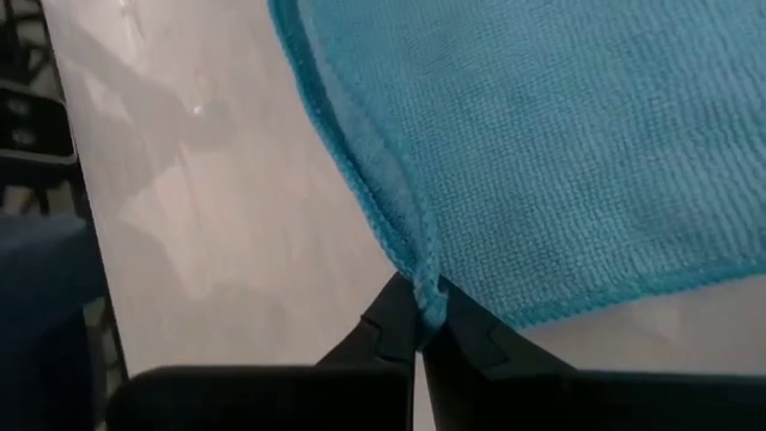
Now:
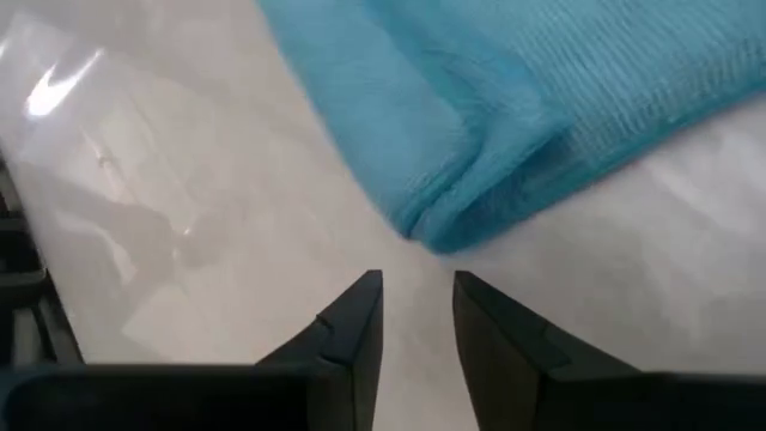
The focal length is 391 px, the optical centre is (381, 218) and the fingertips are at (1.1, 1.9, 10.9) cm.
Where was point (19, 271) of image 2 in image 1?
[56, 155]
